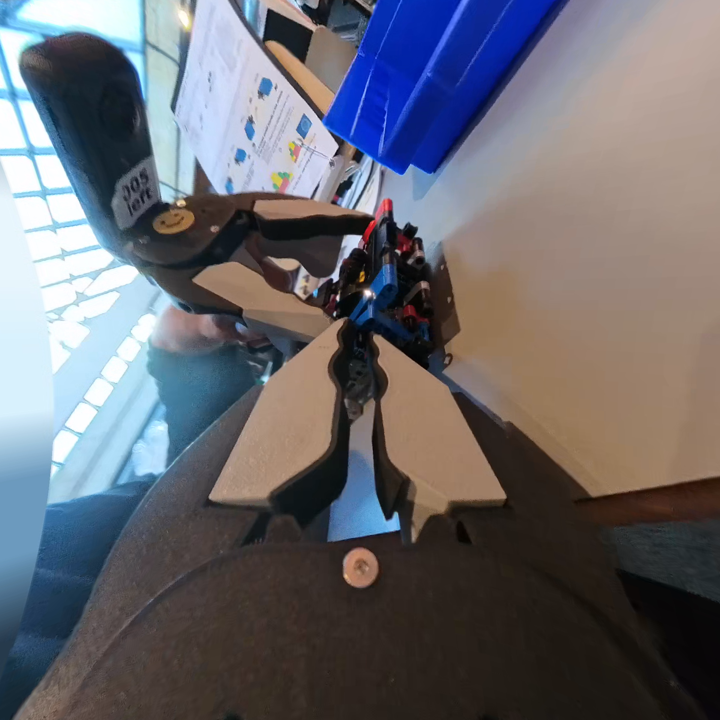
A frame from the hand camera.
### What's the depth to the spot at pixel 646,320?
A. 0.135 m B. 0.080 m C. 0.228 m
B

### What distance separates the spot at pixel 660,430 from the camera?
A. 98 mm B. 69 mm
B

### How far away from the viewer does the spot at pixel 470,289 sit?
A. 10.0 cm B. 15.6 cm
B

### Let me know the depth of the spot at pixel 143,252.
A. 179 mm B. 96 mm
A

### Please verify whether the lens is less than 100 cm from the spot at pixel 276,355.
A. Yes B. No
A

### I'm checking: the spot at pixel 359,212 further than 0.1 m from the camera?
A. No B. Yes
B

